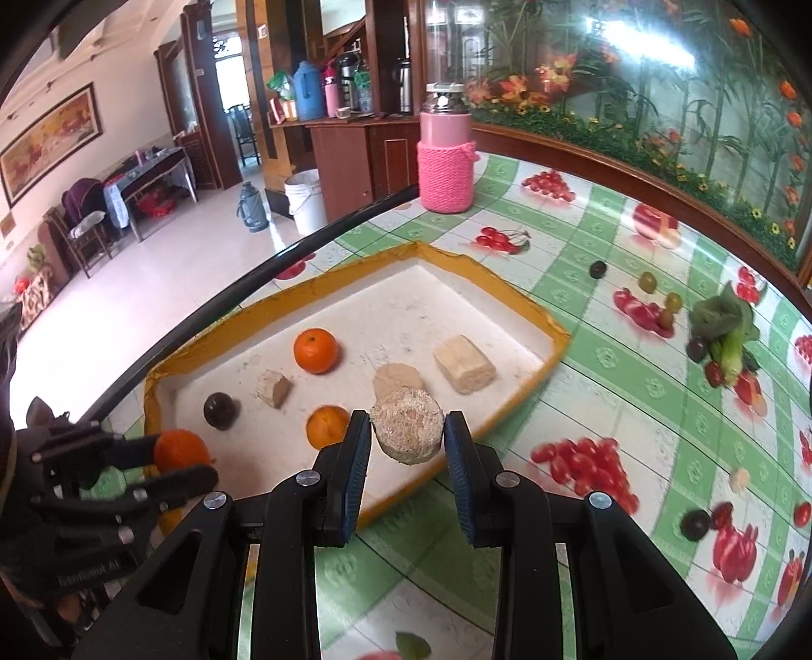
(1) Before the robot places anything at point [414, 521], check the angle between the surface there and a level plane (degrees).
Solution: 0
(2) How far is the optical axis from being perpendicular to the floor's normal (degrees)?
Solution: 47
